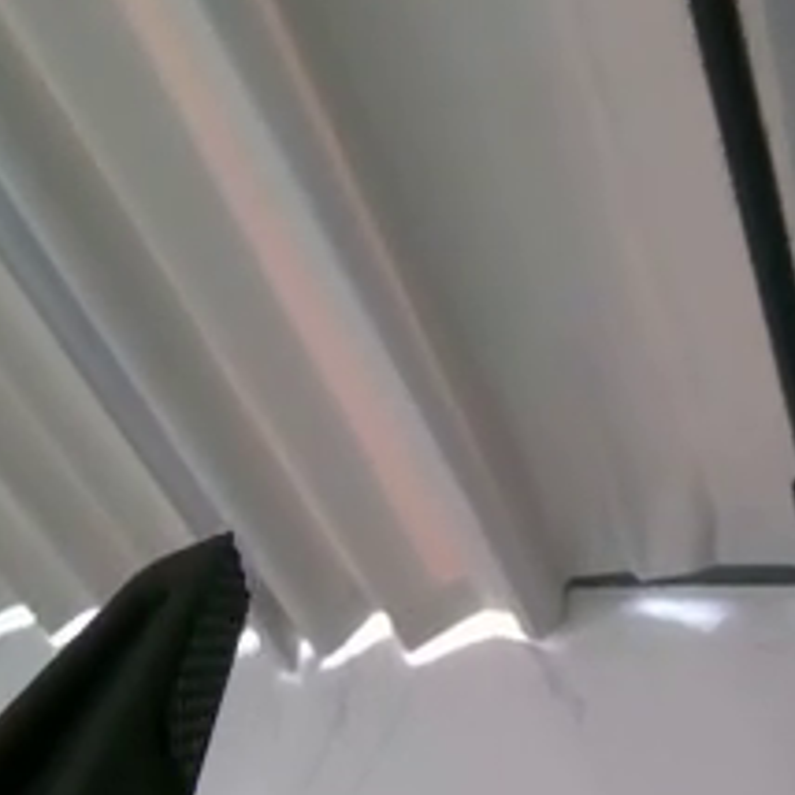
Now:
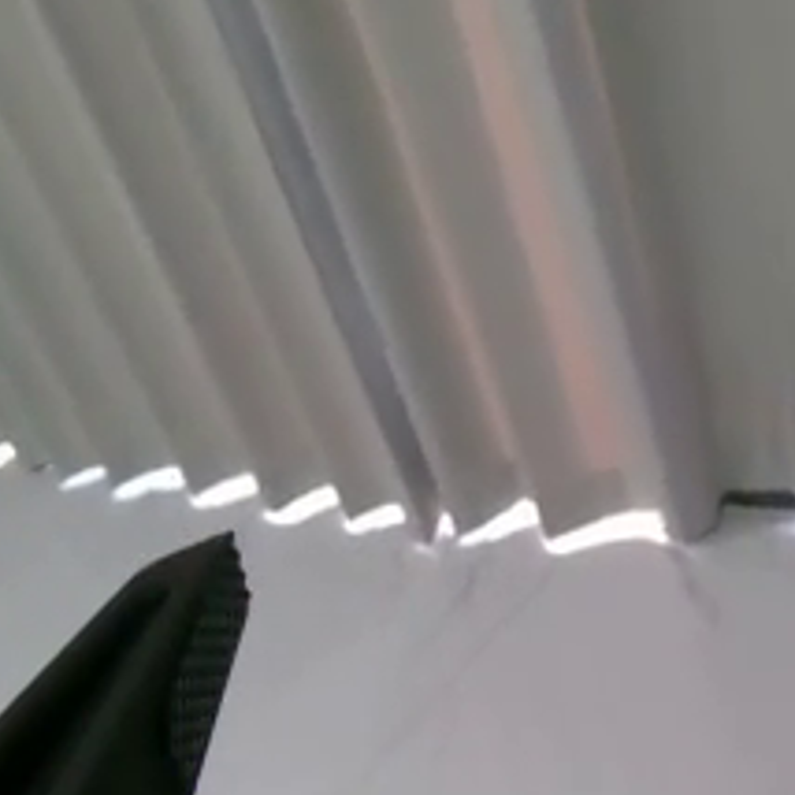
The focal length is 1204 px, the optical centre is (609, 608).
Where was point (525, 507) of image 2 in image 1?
[378, 620]
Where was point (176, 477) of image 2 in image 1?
[25, 615]
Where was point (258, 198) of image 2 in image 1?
[59, 374]
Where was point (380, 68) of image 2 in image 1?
[162, 249]
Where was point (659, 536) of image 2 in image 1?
[514, 633]
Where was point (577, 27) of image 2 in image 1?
[353, 202]
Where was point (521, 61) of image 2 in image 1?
[304, 238]
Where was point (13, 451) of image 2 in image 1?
out of view
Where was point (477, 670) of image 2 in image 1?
out of view
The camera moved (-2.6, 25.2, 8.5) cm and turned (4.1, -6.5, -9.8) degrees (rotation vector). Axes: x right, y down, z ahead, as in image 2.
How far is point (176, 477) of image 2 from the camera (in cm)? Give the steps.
In image 1: (25, 615)
Lens distortion: small
With the camera's turn undone = (25, 615) rotated by (-4.1, 6.5, 9.8) degrees = (185, 615)
Shift in y = 615 - 477 = 138 px
Pixels from centre = 615 - 608 = 7 px
Depth = (focal length * move down - pixels from centre * move ahead) / shift = (1204 * 25.2 - 7 * 8.5) / 138 = (30340.8 - 59.5) / 138 = 30281.3 / 138 = 219.4 cm
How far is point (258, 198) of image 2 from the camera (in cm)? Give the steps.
In image 1: (59, 374)
Lens distortion: small
With the camera's turn undone = (59, 374) rotated by (-4.1, 6.5, 9.8) degrees = (259, 396)
Shift in y = 396 - 198 = 198 px
Pixels from centre = 396 - 608 = -212 px
Depth = (focal length * move down - pixels from centre * move ahead) / shift = (1204 * 25.2 - (-212) * 8.5) / 198 = (30340.8 - (-1802)) / 198 = 32142.8 / 198 = 162.3 cm
